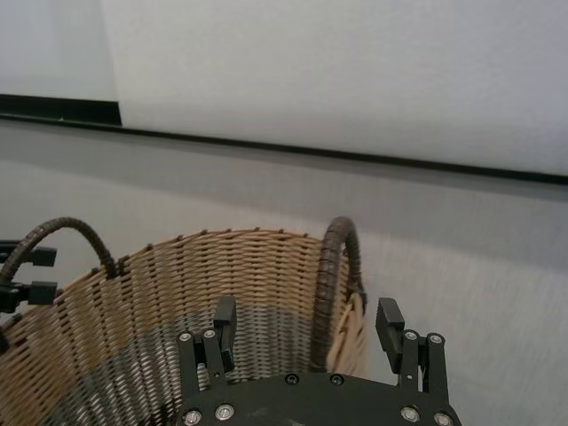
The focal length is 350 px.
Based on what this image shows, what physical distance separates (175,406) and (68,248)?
0.66m

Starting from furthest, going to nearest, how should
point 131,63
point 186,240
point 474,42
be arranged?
point 131,63
point 186,240
point 474,42

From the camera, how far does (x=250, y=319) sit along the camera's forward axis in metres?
0.52

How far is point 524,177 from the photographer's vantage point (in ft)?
1.33

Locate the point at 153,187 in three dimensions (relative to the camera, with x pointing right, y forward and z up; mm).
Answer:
(-268, 721, 56)

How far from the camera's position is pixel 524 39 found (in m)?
0.36

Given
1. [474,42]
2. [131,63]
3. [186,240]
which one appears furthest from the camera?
[131,63]

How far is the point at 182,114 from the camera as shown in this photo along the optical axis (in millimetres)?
603

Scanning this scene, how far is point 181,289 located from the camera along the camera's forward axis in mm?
482

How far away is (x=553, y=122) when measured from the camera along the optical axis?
1.248ft

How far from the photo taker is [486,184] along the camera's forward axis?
452 millimetres

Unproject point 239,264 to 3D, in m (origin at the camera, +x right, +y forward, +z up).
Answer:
(-0.064, 0.505, -0.071)

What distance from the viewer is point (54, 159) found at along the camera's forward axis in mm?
826

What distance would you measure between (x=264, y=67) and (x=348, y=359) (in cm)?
41.1

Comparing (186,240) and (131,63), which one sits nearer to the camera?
(186,240)

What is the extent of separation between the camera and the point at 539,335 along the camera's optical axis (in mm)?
491

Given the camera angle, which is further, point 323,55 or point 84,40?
point 84,40

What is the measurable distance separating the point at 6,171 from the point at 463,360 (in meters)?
1.17

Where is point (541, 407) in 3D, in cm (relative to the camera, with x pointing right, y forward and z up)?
(39.1, 52.7, -29.2)

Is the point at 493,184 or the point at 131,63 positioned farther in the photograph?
the point at 131,63

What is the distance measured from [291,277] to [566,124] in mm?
367

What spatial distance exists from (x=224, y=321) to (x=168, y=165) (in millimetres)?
583

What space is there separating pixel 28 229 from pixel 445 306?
43.40 inches
